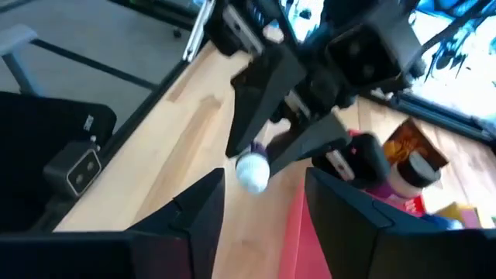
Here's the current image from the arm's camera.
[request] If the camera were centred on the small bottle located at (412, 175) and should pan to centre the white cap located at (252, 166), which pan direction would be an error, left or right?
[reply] Right.
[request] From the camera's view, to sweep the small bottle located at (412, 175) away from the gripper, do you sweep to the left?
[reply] No.
